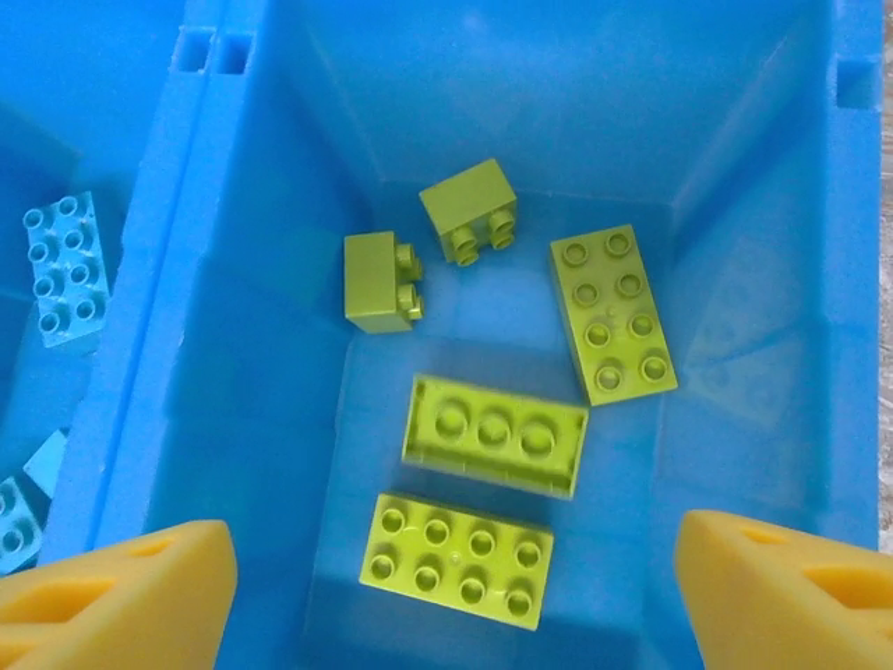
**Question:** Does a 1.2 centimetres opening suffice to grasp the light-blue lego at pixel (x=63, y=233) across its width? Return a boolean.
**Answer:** False

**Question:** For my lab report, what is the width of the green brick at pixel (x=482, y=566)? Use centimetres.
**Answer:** 3.2 centimetres.

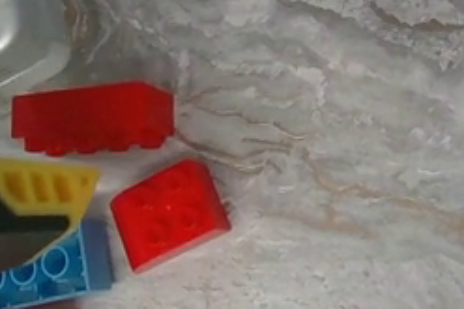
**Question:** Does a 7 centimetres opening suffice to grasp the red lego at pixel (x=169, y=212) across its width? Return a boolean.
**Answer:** True

